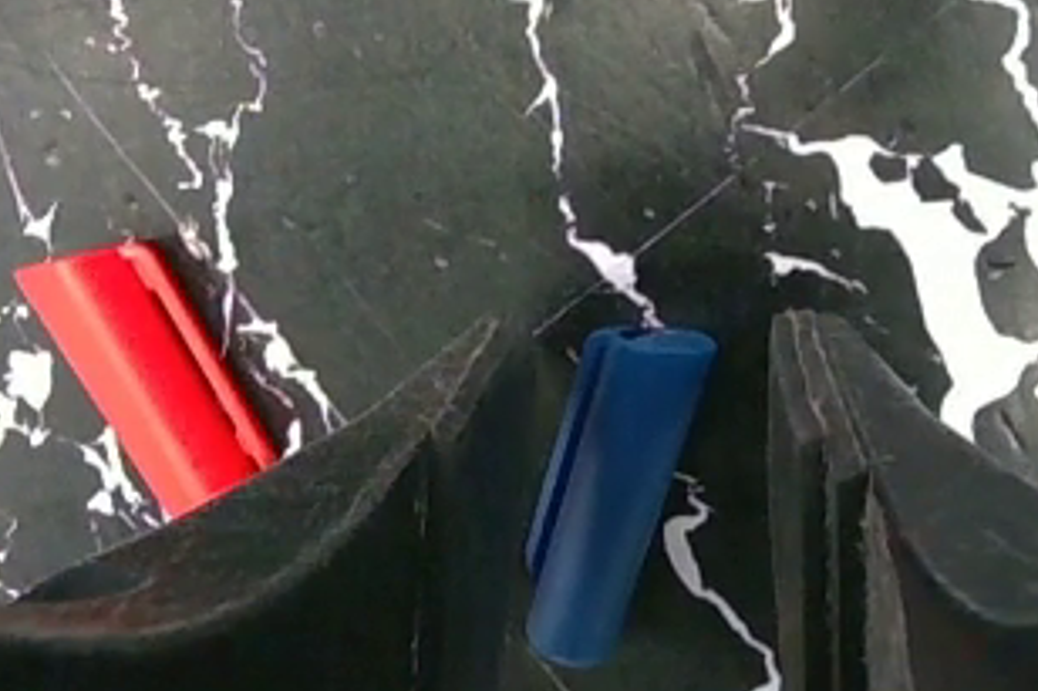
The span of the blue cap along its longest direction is 41 millimetres.
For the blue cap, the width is 15 millimetres.
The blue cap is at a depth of 148 millimetres.
